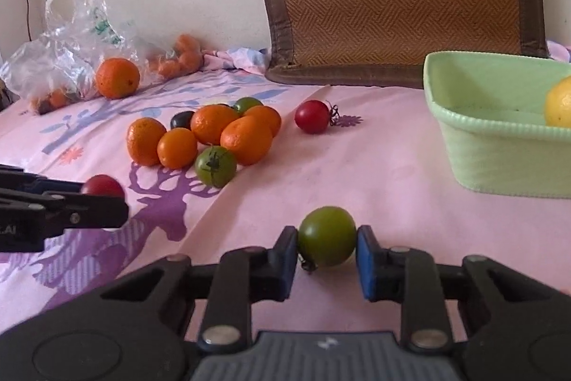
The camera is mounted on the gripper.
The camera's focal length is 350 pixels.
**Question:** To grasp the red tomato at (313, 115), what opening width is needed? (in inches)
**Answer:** 1.1

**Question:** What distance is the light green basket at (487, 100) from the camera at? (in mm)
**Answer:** 303

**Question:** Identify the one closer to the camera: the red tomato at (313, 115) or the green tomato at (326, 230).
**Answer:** green tomato

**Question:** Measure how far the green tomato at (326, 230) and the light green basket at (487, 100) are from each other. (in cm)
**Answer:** 24.1

